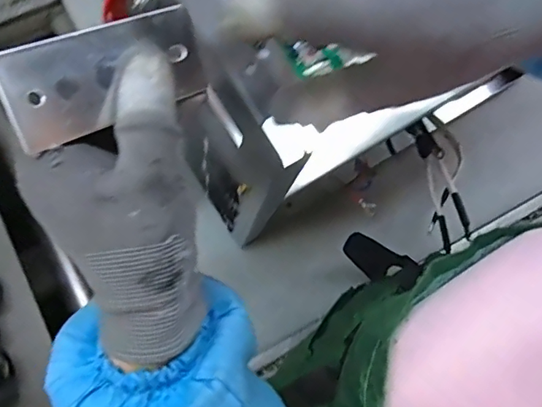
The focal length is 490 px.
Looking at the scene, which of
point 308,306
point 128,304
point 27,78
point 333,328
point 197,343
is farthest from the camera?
point 308,306

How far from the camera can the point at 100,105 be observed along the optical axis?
204 millimetres

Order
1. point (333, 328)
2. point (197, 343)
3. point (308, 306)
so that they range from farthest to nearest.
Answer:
point (308, 306) → point (333, 328) → point (197, 343)

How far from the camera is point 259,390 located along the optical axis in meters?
0.259

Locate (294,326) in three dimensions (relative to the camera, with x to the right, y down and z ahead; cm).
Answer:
(3.0, 16.2, 66.6)

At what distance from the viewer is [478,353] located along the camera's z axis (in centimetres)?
23.2

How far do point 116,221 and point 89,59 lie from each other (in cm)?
7.0

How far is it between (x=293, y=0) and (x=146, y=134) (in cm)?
7.7

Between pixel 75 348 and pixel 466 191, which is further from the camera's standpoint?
pixel 466 191

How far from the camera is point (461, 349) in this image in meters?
0.238

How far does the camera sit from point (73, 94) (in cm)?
19.6

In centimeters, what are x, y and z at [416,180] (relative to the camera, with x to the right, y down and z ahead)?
(20.0, -3.2, 70.4)

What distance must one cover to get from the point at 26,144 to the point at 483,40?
0.180 metres

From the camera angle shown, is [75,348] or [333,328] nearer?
[75,348]

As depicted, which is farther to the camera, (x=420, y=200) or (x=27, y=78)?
(x=420, y=200)

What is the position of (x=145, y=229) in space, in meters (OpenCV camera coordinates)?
(-0.051, 0.011, 0.198)

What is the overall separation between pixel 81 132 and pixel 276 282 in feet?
1.609

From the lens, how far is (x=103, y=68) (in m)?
0.204

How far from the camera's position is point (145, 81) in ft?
0.657

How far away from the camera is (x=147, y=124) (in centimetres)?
19.4

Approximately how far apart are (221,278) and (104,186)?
1.479 ft

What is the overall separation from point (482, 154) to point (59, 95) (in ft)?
2.042

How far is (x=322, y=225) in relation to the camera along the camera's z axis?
0.695 meters
